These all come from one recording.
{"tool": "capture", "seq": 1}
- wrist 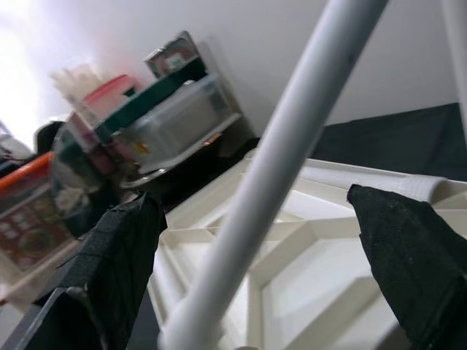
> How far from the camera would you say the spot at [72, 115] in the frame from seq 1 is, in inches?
39.2
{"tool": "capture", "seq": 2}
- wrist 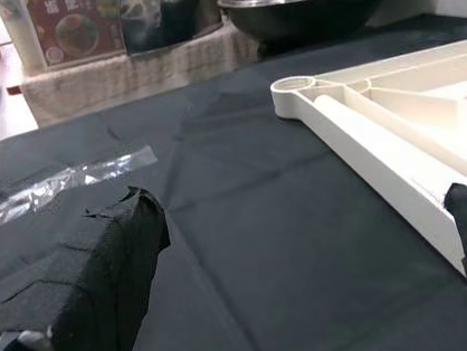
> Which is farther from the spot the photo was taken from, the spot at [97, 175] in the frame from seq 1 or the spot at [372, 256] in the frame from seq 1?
spot at [97, 175] in the frame from seq 1
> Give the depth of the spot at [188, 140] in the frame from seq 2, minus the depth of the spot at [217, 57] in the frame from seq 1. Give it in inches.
-10.8
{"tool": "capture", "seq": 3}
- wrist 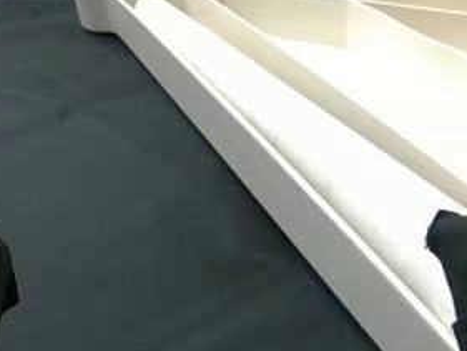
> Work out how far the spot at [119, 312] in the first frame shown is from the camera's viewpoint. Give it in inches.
2.7
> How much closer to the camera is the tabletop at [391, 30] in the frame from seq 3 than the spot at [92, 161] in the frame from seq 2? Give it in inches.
5.8
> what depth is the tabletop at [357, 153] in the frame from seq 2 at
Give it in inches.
14.5
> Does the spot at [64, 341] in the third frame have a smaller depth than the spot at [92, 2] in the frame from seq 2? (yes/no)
Yes
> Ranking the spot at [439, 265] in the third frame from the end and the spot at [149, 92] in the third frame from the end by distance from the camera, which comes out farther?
spot at [149, 92] in the third frame from the end
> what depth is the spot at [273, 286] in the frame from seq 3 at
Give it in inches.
9.9
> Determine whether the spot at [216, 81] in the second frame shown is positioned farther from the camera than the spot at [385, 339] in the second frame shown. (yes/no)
Yes
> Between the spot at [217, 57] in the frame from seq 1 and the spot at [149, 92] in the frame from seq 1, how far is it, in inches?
7.9
